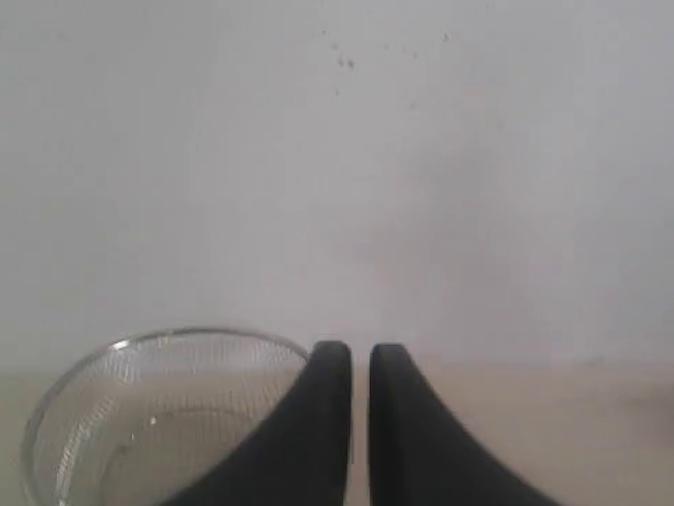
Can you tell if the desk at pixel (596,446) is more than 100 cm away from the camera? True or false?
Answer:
false
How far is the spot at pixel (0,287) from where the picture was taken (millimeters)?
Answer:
Maybe 663 mm.
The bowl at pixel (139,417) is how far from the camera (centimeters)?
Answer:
Maybe 59.1 cm.
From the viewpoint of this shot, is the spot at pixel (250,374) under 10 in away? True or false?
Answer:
false
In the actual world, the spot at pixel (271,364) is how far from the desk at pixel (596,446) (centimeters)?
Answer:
Straight line: 29.1 cm.
